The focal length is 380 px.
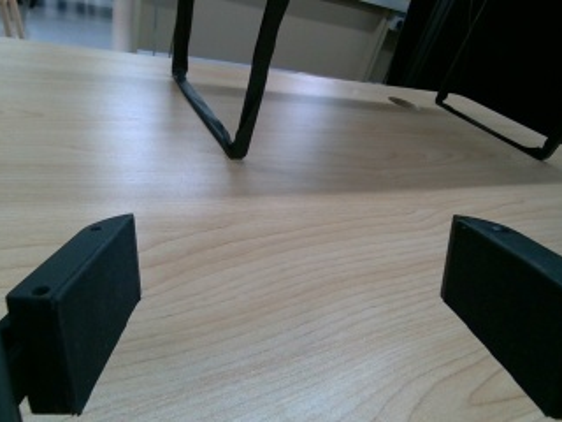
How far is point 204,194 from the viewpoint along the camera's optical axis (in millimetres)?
278

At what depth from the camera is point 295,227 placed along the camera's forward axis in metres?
0.273

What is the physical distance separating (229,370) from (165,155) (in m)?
0.196

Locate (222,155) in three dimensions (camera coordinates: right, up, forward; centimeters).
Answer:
(-5.2, 4.9, 33.4)

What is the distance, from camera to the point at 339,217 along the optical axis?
11.80 inches

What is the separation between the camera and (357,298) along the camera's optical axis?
0.231 m

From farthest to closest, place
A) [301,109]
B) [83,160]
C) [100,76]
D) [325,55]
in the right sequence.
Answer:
[325,55] > [301,109] > [100,76] > [83,160]

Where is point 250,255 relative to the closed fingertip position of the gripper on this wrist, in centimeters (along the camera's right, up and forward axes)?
(-2.1, -2.0, 12.2)

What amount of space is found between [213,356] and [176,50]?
385 mm

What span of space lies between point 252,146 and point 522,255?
0.302 meters

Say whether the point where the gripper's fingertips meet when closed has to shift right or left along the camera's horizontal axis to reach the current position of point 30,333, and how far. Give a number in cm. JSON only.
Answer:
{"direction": "left", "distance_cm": 4.4}

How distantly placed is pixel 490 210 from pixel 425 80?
1469 millimetres

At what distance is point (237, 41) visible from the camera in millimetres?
1694

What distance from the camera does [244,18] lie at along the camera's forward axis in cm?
165.0

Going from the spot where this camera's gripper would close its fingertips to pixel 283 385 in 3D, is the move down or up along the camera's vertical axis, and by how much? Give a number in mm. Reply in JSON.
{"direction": "down", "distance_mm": 71}

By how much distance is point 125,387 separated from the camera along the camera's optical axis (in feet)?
0.492

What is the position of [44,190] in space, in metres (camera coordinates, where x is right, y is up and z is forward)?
(-0.152, 0.013, 0.235)

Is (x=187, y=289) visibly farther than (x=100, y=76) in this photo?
No

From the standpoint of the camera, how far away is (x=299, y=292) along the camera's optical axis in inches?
8.73

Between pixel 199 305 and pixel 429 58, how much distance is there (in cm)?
172.3

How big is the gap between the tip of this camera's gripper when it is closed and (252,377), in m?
0.088

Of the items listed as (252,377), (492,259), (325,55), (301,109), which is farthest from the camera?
(325,55)

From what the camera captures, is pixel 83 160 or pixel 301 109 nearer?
pixel 83 160

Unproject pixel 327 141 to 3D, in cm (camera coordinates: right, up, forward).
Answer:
(5.0, 7.6, 42.0)

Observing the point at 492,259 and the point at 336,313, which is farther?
the point at 336,313

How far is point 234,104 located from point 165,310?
0.311 meters

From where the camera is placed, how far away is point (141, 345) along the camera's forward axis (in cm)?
16.7
